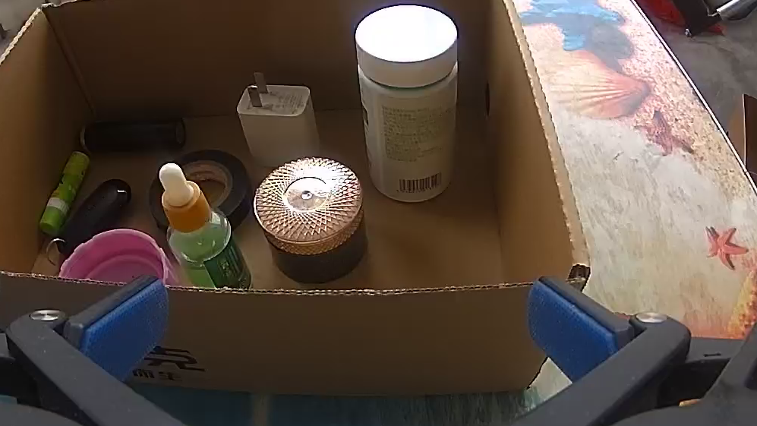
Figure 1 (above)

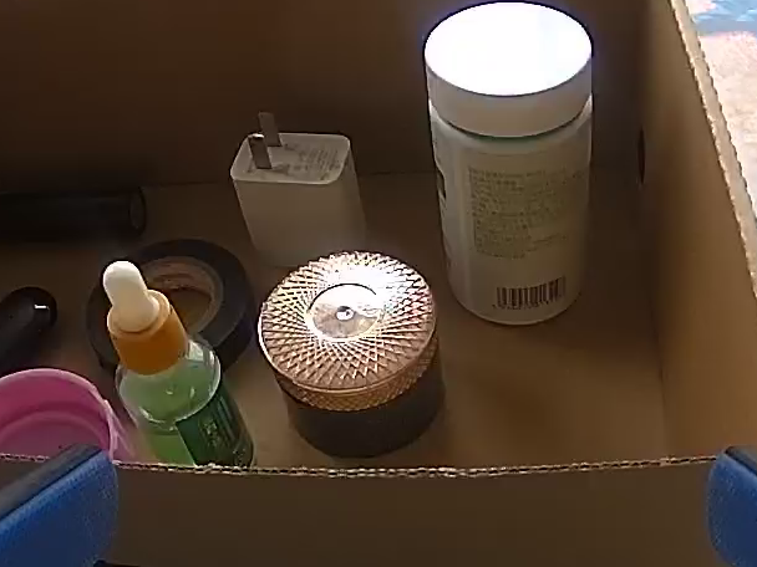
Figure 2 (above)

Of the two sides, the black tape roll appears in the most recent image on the left.
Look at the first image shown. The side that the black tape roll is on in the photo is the left.
